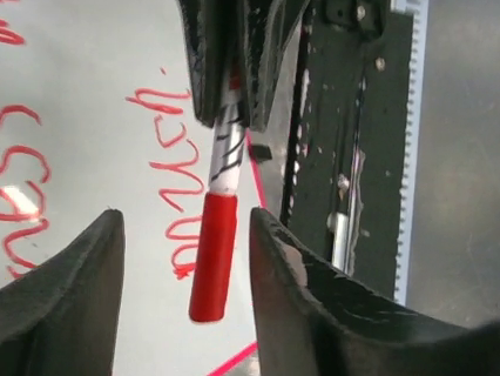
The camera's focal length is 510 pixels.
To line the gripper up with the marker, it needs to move one centimetre to the right.
